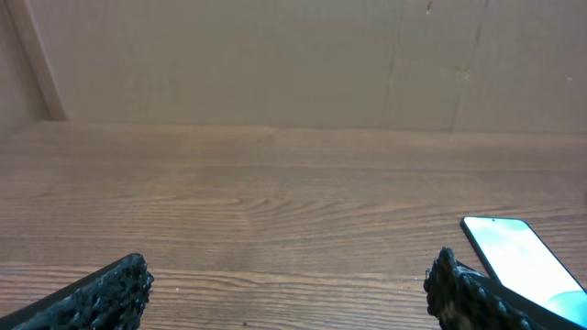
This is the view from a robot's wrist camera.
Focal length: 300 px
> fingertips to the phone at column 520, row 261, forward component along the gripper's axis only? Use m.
0.160 meters
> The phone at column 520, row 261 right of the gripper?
yes
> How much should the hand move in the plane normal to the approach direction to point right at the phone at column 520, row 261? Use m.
right by 0.235 meters, down by 0.152 meters
